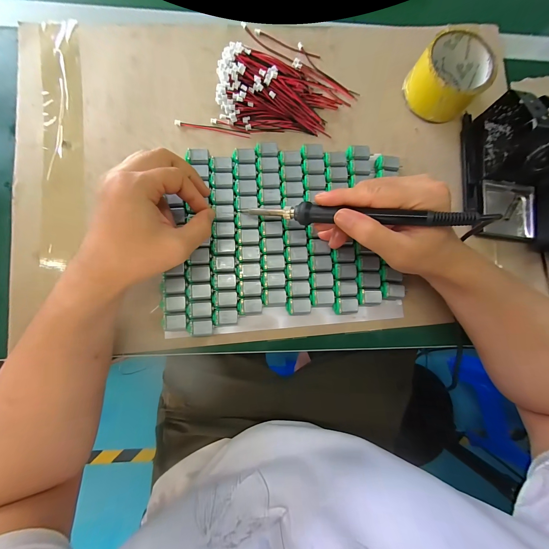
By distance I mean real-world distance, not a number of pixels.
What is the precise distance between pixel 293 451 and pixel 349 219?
306 millimetres

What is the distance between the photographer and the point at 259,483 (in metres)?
0.293

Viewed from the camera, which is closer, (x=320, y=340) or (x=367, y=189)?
(x=367, y=189)

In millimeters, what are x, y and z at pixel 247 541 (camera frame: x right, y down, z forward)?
(-26, 259, 236)

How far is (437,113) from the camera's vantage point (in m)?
0.307

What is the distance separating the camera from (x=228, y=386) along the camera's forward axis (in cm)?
38.9

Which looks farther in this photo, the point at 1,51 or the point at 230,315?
the point at 1,51

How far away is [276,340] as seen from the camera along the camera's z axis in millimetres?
279

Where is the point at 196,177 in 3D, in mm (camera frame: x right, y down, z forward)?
(-80, -100, 251)

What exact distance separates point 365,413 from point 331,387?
72 millimetres

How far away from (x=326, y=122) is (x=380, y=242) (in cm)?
20.3

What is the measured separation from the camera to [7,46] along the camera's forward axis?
11.77 inches

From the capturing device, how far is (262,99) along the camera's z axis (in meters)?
0.289

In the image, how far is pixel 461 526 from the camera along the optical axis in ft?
0.633

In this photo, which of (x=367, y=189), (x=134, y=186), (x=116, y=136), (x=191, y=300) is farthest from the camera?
(x=116, y=136)

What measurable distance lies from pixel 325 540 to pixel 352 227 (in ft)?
0.961

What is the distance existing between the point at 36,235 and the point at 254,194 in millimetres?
248

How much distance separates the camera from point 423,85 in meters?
0.292

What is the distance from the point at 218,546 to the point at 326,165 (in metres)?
0.413

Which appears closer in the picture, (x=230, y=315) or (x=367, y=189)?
(x=367, y=189)

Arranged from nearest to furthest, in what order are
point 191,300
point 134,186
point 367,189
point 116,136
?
point 134,186 < point 367,189 < point 191,300 < point 116,136

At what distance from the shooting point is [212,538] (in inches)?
9.45

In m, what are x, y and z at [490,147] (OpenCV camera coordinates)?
(0.289, -0.169, 0.324)
